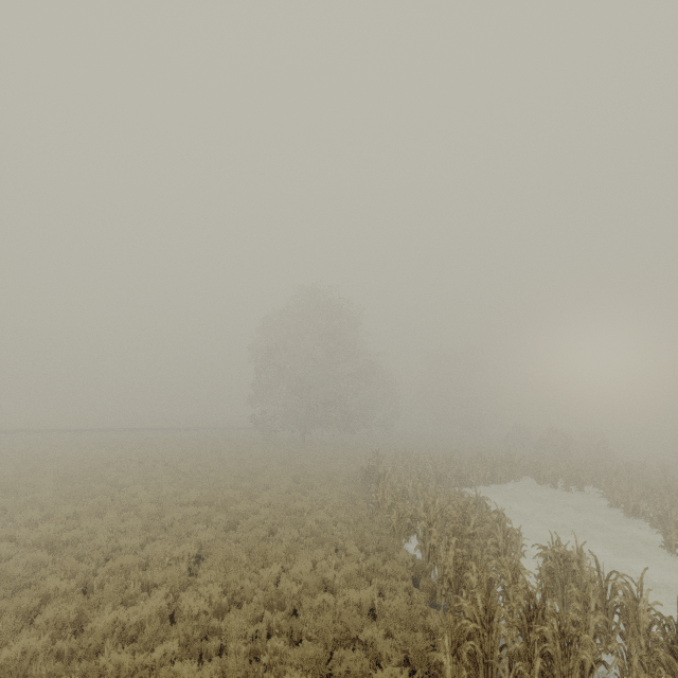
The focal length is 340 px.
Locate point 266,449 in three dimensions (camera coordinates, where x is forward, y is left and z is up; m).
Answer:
(30.39, 6.51, -9.92)

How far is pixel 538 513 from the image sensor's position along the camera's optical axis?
770 inches

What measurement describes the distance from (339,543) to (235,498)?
6.49 m

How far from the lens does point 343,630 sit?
6.64 meters

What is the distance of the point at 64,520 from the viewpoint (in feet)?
37.7

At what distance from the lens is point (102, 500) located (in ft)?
44.3

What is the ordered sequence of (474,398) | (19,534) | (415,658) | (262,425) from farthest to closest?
(474,398)
(262,425)
(19,534)
(415,658)

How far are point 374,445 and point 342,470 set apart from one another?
17356 mm

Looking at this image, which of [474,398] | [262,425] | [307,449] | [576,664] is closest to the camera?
[576,664]

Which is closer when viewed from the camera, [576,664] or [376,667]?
[576,664]

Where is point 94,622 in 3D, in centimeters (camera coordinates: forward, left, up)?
(645, 465, -539)

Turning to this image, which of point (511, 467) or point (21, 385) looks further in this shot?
point (21, 385)

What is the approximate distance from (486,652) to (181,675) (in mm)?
4778

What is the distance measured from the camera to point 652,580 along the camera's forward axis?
11977 mm

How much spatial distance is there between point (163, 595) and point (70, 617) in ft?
5.49

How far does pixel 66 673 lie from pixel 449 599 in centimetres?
749

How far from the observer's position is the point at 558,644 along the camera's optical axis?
5.49 m
